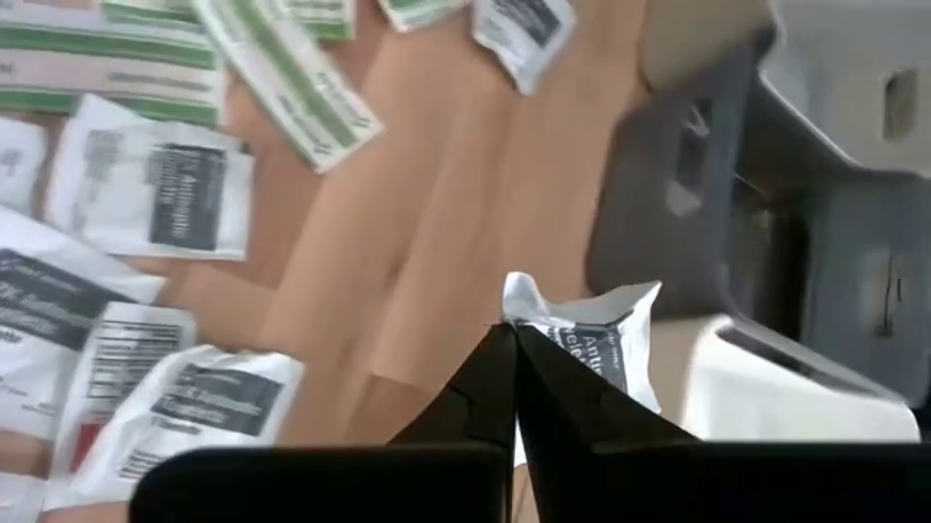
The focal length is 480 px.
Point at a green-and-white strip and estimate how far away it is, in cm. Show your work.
Pixel: (317, 109)
Endpoints: (254, 92), (315, 44)
Apparent size = √((315 - 254)² + (92 - 44)²) = 78 px
Physical size ≈ 3.1 cm
Distance = focal length · physical size / apparent size = 480 · 3.1 / 78 = 19.1 cm
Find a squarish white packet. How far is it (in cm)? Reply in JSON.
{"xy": [63, 281], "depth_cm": 14.0}
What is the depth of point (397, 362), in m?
0.194
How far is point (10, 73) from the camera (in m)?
0.139
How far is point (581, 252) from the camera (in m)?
0.247
